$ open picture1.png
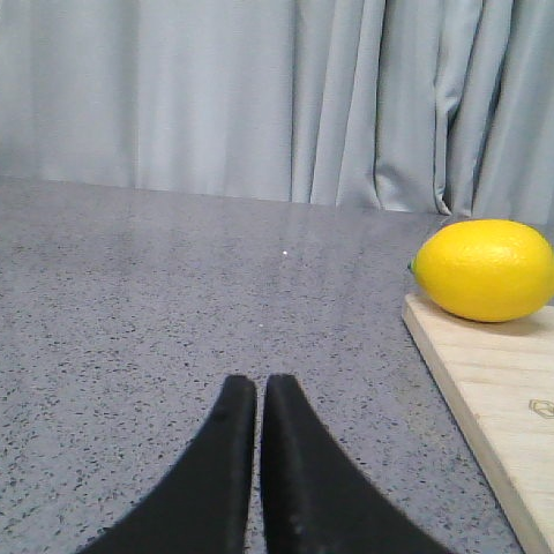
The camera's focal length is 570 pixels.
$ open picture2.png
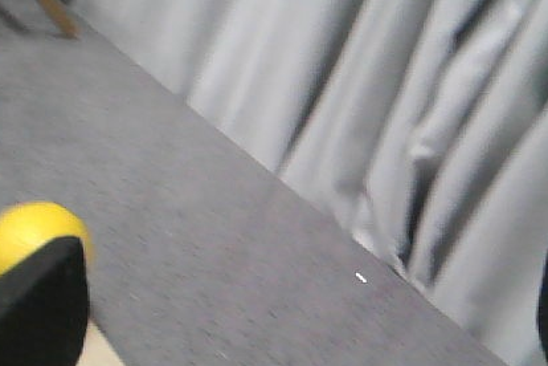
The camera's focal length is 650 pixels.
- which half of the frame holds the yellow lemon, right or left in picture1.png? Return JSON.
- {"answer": "right"}
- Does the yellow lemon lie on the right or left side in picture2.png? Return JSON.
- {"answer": "left"}
